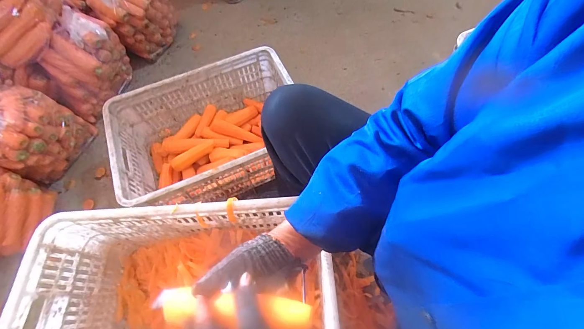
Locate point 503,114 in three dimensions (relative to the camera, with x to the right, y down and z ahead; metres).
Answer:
(0.134, -0.032, 0.174)

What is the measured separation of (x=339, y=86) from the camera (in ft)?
3.712

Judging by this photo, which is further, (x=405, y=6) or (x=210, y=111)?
(x=405, y=6)

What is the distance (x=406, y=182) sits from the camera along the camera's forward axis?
0.264 metres

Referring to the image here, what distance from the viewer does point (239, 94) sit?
98.1 centimetres

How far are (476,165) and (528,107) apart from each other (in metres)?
0.048

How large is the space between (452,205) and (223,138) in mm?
797

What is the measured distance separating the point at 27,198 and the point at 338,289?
99.3 centimetres

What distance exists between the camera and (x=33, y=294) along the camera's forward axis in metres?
0.547

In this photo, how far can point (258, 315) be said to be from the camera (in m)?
0.258

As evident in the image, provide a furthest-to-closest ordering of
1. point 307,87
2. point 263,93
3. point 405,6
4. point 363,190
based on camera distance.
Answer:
point 405,6 > point 263,93 > point 307,87 > point 363,190

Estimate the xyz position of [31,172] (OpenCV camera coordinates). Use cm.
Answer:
(-82.8, 2.5, 87.1)

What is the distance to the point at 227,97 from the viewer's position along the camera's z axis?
0.973 m

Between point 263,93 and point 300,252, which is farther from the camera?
point 263,93

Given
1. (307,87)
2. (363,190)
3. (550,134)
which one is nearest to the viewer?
(550,134)

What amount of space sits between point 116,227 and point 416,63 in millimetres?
1184

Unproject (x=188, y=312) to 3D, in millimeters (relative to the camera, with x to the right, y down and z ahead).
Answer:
(-110, 156, 290)

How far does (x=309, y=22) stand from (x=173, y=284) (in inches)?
49.20

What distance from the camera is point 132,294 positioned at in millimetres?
780

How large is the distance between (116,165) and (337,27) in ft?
3.732

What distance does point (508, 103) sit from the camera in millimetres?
173

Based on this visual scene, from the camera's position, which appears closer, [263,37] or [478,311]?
[478,311]

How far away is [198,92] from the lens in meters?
0.907
